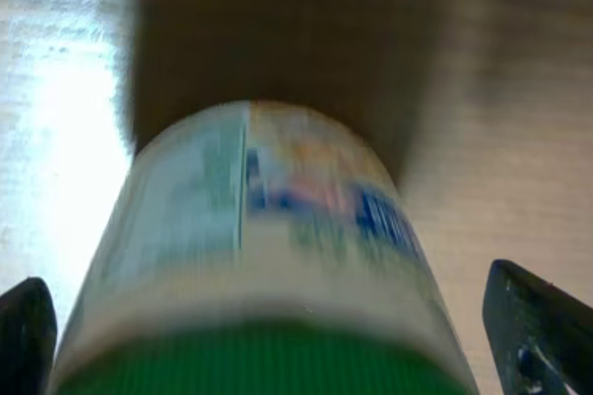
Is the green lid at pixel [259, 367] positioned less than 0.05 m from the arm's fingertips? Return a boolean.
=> true
